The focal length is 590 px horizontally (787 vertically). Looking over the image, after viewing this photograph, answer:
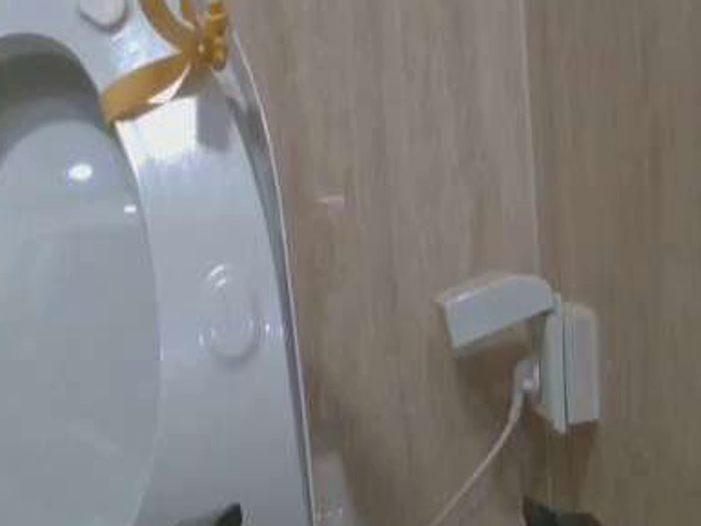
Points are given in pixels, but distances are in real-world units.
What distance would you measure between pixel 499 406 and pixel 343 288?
22.0 cm

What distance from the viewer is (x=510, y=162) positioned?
2.419 ft

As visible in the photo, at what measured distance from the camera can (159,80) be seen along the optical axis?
1.359ft

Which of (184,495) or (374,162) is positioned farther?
(374,162)

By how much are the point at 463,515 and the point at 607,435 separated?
0.648 ft

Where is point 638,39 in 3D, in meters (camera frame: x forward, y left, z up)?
(0.500, -0.241, 0.140)

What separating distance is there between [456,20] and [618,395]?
39.9 centimetres

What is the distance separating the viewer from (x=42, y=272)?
43.6 cm

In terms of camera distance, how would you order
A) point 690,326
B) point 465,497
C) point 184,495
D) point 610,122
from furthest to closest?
point 465,497 > point 610,122 > point 690,326 > point 184,495

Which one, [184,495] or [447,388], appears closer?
[184,495]

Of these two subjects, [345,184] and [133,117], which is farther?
[345,184]

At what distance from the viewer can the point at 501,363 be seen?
2.330 ft

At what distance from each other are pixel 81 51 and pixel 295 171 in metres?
0.33

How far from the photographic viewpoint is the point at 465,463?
704 millimetres

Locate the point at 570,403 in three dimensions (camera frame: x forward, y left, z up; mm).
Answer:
(596, -230, -109)

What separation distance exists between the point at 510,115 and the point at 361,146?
18.8 cm

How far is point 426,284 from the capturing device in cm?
72.3

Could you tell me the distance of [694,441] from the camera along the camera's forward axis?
0.43 meters

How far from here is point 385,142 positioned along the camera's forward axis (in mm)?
738

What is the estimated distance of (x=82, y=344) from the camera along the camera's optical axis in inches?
16.84

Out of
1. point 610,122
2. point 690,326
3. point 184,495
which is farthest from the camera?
point 610,122

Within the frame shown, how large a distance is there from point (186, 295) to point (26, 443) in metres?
0.16

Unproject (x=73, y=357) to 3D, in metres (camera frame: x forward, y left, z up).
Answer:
(0.426, 0.200, -0.052)
